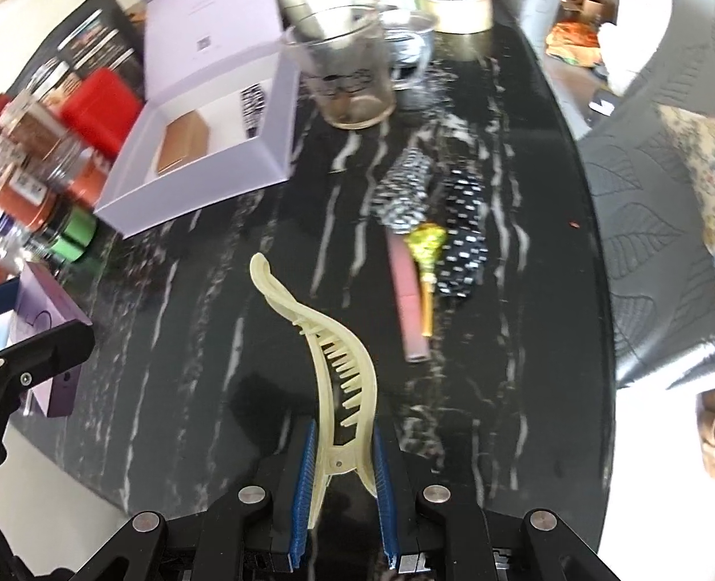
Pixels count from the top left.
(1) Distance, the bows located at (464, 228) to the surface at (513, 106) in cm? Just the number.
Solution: 18.5
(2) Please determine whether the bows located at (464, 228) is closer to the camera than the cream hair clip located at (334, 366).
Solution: no
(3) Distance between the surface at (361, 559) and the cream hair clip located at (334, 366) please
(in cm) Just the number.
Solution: 14.6
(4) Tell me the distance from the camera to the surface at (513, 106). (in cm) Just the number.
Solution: 29.4
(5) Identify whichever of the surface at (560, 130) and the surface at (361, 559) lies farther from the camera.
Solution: surface at (560, 130)
